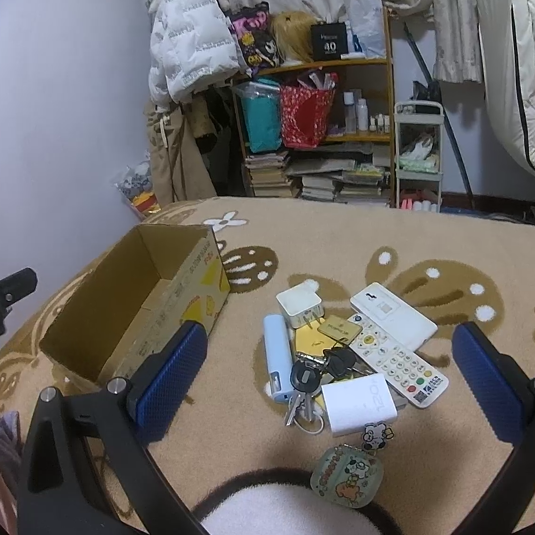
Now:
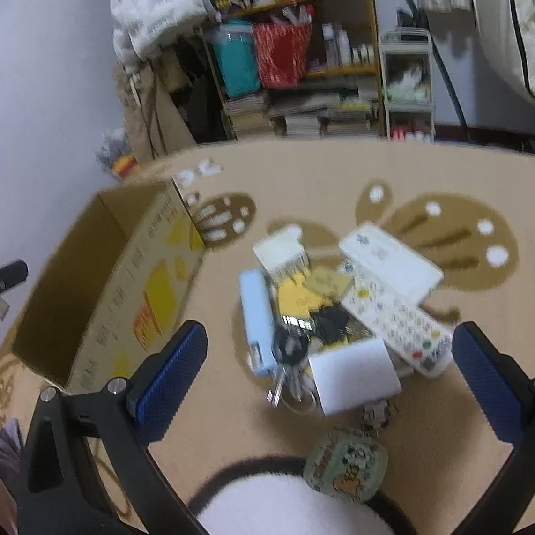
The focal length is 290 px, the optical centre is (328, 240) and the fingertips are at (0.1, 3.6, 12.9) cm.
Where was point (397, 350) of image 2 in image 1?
[395, 386]
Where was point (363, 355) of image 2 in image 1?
[367, 386]
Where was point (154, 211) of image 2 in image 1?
[196, 252]
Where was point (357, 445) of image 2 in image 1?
[358, 458]
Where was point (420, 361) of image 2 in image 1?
[414, 394]
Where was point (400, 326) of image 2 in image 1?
[398, 367]
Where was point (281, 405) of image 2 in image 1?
[293, 425]
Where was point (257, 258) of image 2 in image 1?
[280, 304]
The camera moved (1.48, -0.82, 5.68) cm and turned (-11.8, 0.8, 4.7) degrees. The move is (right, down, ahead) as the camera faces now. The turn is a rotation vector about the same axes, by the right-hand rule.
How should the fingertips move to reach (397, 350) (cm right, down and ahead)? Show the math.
Match in image 1: (395, 386)
Lens distortion: too large to triangulate
Depth by eye ~ 21.9 cm
Right of the camera ~ 5.6 cm
Down from the camera ~ 9.0 cm
From the fingertips = (right, down, depth) - fingertips = (5.6, 9.0, 21.9) - (0.1, 3.6, 12.9) = (5.5, 5.4, 9.0) cm
Between the fingers? no
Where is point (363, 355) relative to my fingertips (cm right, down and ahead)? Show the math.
Match in image 1: (367, 386)
Lens distortion: too large to triangulate
Depth by eye ~ 21.0 cm
Right of the camera ~ 2.6 cm
Down from the camera ~ 8.9 cm
From the fingertips = (right, down, depth) - fingertips = (2.6, 8.9, 21.0) - (0.1, 3.6, 12.9) = (2.5, 5.3, 8.1) cm
Between the fingers? no
